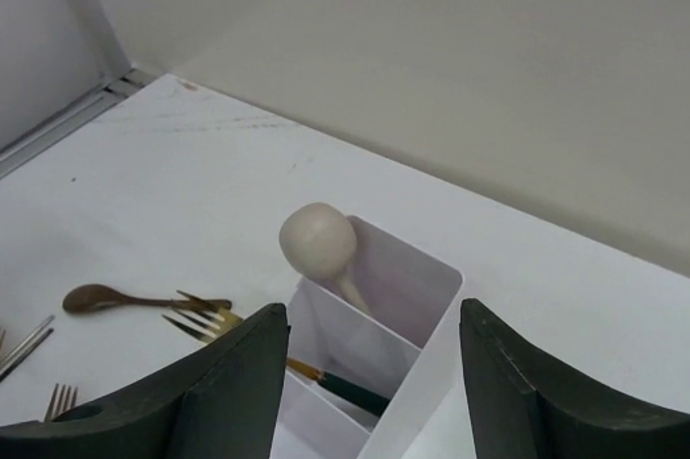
Pushing the dark green handle in a straight line until it touches the brown wooden spoon at (89, 298): which way does the dark green handle travel in the camera's view, left or right? Left
Would moving the dark green handle a bit to the left, as the camera sees it, bring it sideways closer to the brown wooden spoon at (89, 298)? Yes
If your eyes travel up the frame, which of the brown wooden spoon at (89, 298) or the dark green handle is the final one they meet? The brown wooden spoon
If objects in the photo were listed from top to bottom, which of the white spoon at (317, 236) or the dark green handle would come earlier? The white spoon
